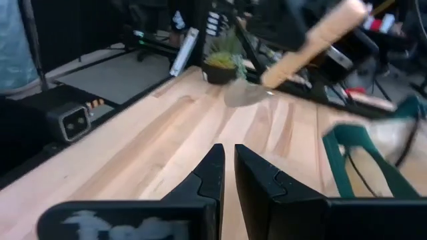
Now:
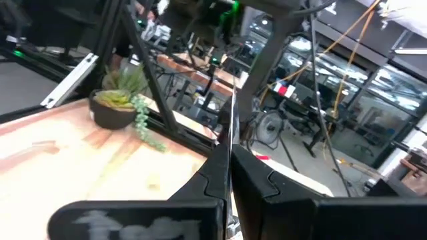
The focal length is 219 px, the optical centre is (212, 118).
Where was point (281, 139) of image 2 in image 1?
[379, 83]
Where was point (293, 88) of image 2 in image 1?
[391, 17]
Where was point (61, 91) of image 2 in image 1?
[180, 62]
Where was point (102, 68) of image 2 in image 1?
[203, 38]
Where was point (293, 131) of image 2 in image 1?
[395, 72]
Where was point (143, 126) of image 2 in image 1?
[244, 78]
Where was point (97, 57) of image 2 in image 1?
[198, 30]
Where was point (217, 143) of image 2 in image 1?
[309, 86]
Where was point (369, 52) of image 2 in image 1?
out of view
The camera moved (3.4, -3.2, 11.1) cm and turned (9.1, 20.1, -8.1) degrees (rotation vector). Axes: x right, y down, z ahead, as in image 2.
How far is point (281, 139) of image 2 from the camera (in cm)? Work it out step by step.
In image 1: (379, 83)
Lens distortion: small
With the camera's turn undone = (379, 83) rotated by (-9.1, -20.1, 8.1) degrees = (280, 136)
Shift in y = 136 - 139 = -3 px, too small to triangulate
Depth by eye: about 380.6 cm
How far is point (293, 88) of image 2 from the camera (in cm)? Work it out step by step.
In image 1: (391, 17)
Lens distortion: small
With the camera's turn undone = (391, 17) rotated by (-9.1, -20.1, 8.1) degrees = (290, 86)
Shift in x = 290 - 293 = -3 px, too small to triangulate
Depth by eye: about 352.0 cm
